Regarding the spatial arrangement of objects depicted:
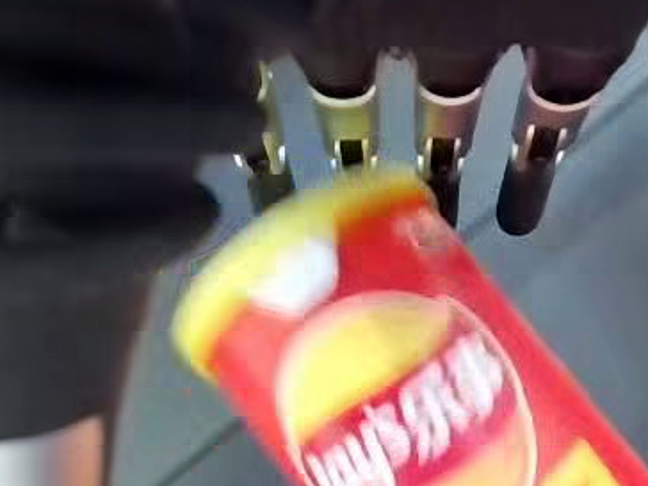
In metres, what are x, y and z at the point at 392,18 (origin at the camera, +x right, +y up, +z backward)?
(0.009, 0.027, -0.074)

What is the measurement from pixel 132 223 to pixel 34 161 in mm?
11

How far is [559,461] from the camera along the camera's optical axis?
0.092 m

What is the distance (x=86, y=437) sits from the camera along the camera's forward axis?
7.7 cm

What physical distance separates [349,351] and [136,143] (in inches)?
2.26

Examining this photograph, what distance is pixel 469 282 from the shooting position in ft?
0.356

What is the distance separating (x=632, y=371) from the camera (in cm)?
28.0

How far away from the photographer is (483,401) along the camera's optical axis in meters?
0.097

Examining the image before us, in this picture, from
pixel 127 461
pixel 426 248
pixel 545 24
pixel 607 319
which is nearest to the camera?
pixel 545 24

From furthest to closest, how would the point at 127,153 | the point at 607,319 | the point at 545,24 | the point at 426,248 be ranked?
1. the point at 607,319
2. the point at 426,248
3. the point at 545,24
4. the point at 127,153

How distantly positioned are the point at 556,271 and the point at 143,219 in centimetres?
28.5

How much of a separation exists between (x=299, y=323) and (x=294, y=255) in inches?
0.51

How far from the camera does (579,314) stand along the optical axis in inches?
11.64

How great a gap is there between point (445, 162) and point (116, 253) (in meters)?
0.123

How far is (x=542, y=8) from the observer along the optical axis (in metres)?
0.075

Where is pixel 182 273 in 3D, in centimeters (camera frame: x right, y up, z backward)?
(-8.2, -1.9, -34.2)

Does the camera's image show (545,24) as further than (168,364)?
No

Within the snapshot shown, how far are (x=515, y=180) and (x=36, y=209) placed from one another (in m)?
0.131

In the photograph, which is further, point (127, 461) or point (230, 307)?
point (127, 461)

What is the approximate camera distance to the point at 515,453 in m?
0.093

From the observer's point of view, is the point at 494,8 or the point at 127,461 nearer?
the point at 494,8

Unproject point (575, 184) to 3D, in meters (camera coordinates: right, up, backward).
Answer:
(0.146, 0.034, -0.320)

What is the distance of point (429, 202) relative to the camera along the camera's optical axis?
120 millimetres
